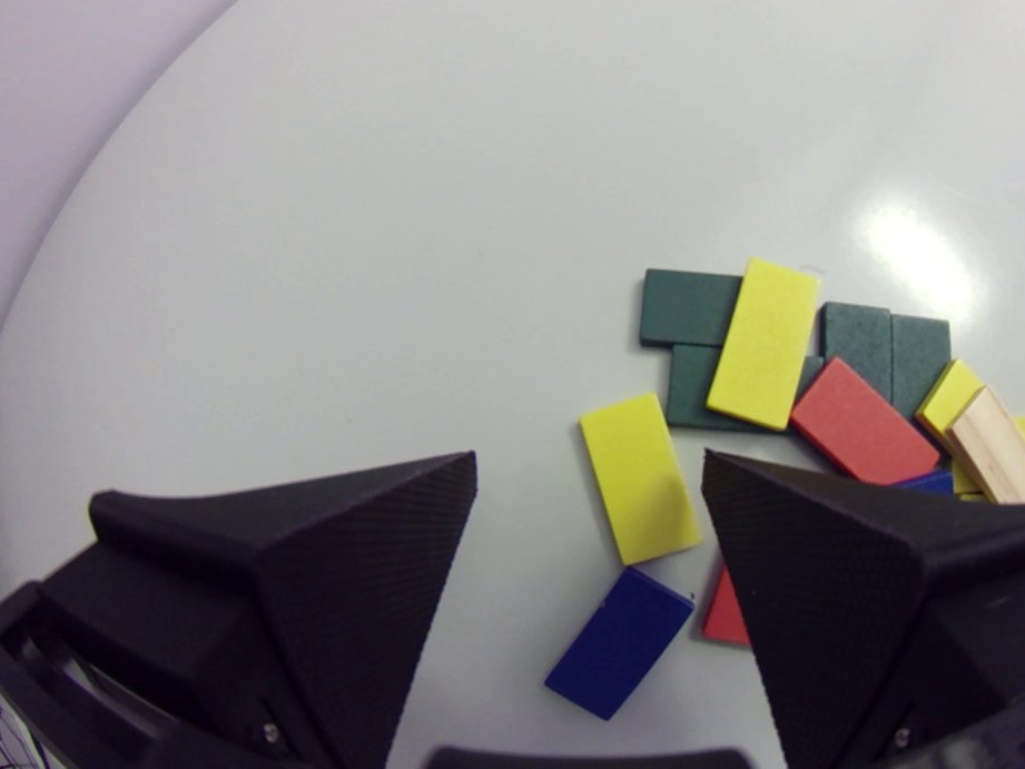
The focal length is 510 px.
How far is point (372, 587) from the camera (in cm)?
6.8
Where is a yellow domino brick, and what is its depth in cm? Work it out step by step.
Location: (624, 427)
Edges: (600, 491), (677, 467)
Size in pixels = √((677 - 600)² + (491 - 467)²) = 81 px
Actual size ≈ 2.1 cm
Depth = focal length × actual size / size in pixels = 510 × 2.1 / 81 = 13.2 cm
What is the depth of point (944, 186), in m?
0.137
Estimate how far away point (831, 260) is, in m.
0.137
